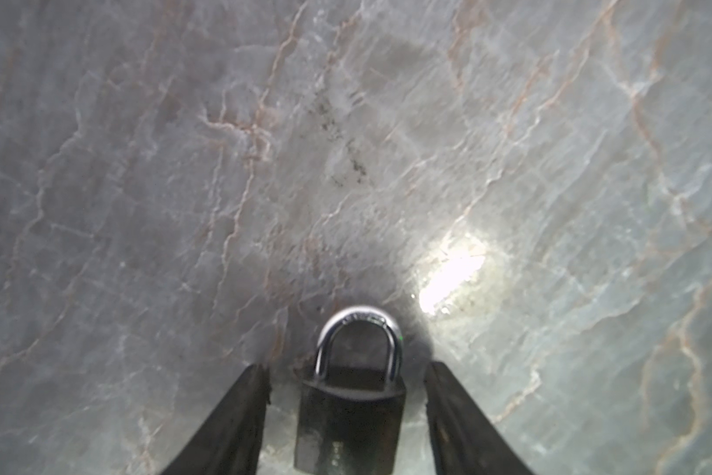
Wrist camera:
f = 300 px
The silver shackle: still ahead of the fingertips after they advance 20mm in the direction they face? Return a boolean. False
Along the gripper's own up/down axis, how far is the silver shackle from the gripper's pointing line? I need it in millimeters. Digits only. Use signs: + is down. -22
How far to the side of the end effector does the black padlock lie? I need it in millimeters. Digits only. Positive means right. 4
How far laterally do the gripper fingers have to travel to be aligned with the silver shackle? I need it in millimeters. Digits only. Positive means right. 8
